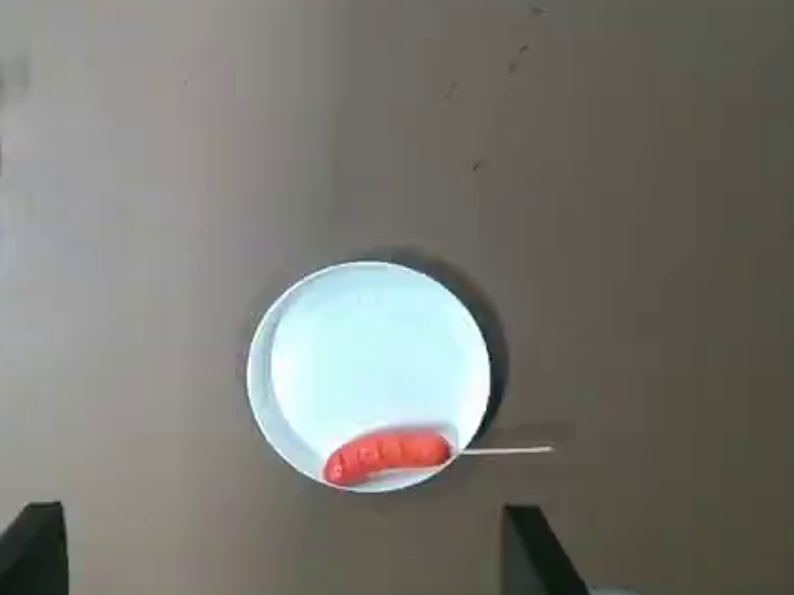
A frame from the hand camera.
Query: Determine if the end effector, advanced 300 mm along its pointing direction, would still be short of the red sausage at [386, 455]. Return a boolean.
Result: true
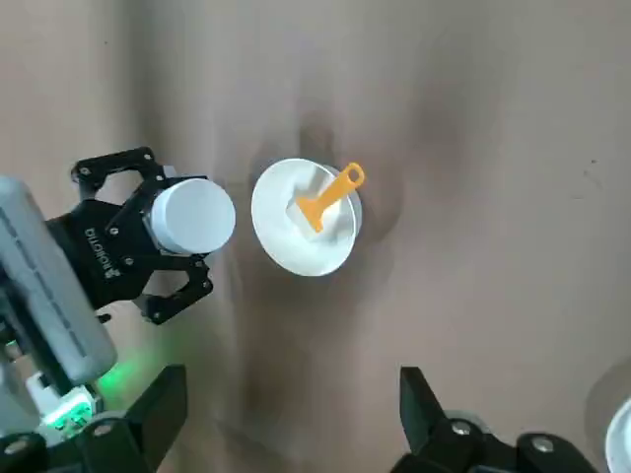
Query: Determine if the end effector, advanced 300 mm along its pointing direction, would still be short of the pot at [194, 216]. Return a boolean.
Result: false
